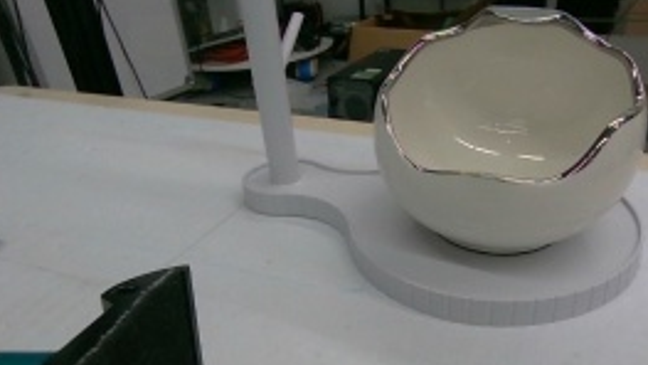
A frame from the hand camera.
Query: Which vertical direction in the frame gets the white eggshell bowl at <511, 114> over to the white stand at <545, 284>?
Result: down
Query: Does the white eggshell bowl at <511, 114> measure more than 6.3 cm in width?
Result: yes
